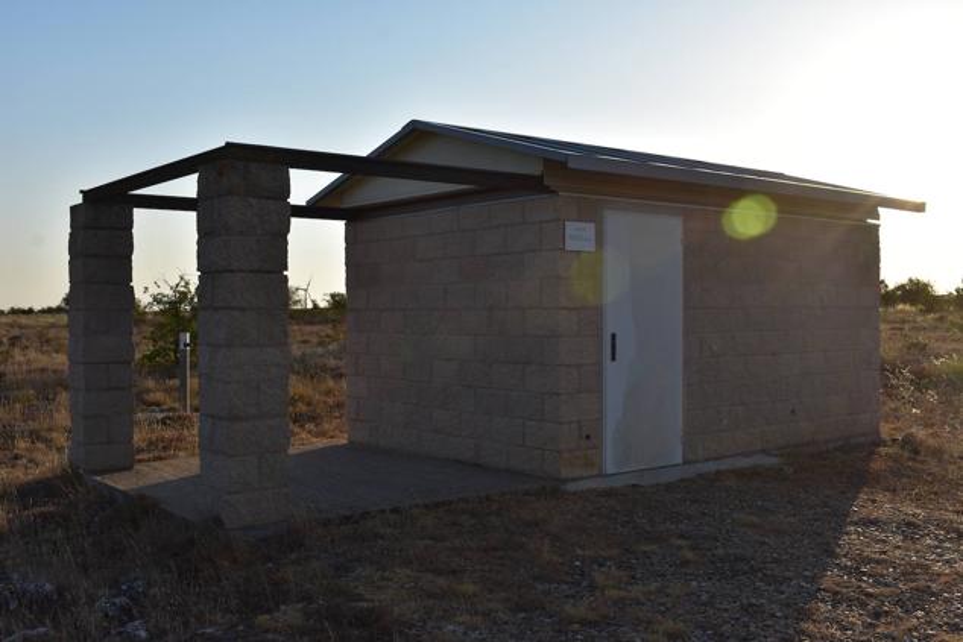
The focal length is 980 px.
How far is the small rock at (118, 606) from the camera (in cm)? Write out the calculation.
Edge pixels: (97, 606), (133, 606)
Physical size ≈ 20.6 cm
Apparent size = 133 - 97 = 36 px
Depth = focal length × physical size / apparent size = 980 × 20.6 / 36 = 560.8 cm
